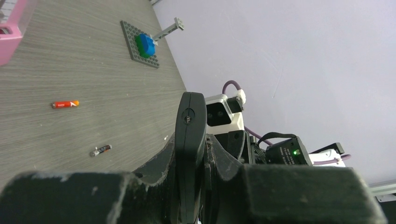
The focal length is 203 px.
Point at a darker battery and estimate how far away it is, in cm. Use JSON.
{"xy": [101, 150], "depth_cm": 36.6}
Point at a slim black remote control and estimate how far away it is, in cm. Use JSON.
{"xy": [189, 125], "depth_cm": 8.9}
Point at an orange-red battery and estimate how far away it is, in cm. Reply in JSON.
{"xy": [64, 103], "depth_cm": 33.5}
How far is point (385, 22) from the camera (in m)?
0.636
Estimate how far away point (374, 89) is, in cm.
66.6
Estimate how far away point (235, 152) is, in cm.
24.8
